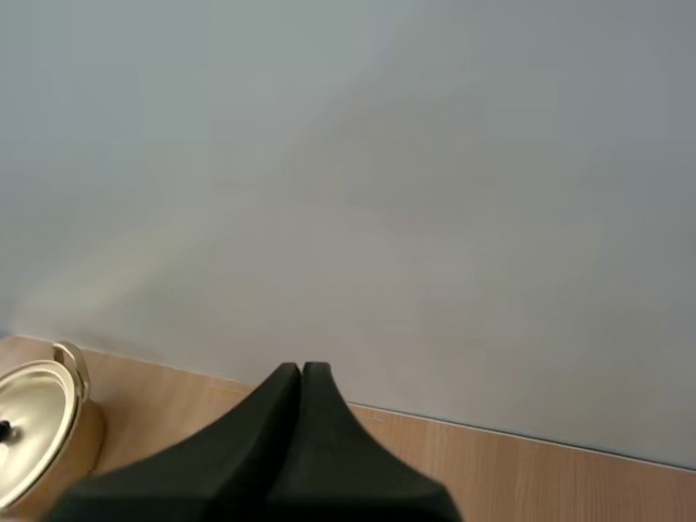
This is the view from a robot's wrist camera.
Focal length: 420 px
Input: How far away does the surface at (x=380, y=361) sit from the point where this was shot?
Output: 14.4 in
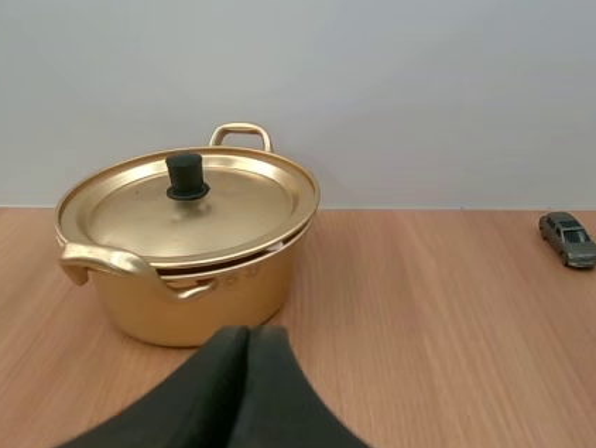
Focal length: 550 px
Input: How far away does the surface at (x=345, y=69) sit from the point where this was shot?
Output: 17.6 in
